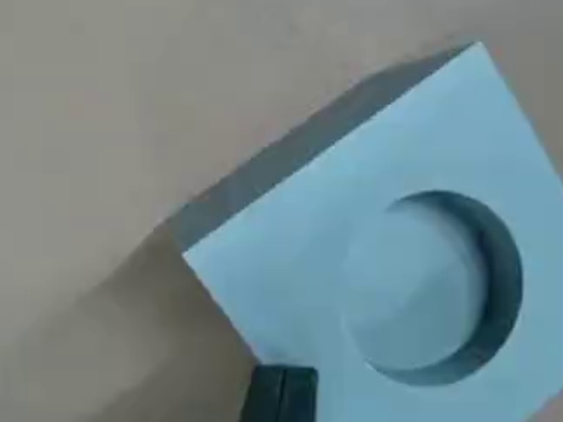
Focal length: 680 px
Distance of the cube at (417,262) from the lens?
About 7.1in.
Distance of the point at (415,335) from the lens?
About 7.1in.
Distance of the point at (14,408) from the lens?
About 9.0in.
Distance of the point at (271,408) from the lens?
About 5.2in.
